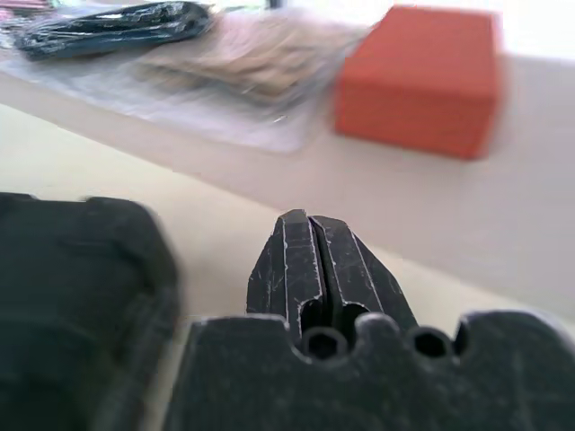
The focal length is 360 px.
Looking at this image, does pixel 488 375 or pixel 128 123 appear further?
pixel 128 123

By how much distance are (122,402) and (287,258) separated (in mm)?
110

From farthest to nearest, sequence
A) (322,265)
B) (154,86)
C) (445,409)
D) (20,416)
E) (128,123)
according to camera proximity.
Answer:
(154,86) > (128,123) > (20,416) > (322,265) > (445,409)

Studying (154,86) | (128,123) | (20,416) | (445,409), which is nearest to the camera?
(445,409)

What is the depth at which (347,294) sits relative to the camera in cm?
6.5

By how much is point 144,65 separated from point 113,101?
0.179ft

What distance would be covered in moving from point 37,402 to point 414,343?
0.131 meters

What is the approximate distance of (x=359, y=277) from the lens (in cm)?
7.0

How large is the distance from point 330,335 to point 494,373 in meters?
0.026

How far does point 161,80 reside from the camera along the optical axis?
338mm

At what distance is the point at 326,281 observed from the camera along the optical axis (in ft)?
0.231

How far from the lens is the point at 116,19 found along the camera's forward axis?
38.4 cm

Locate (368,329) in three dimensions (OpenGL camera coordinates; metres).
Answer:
(0.015, -0.020, -0.061)

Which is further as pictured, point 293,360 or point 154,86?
point 154,86

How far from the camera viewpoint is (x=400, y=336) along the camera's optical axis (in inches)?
2.32

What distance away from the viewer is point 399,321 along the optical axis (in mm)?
64

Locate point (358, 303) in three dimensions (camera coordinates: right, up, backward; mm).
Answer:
(13, -17, -64)

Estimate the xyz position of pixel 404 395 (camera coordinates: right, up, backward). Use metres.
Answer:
(0.016, -0.025, -0.048)

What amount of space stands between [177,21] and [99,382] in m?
0.381

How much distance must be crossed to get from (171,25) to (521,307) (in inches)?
16.18

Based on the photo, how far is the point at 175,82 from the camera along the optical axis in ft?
1.086

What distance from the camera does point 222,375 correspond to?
5.2cm

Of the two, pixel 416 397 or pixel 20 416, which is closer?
pixel 416 397
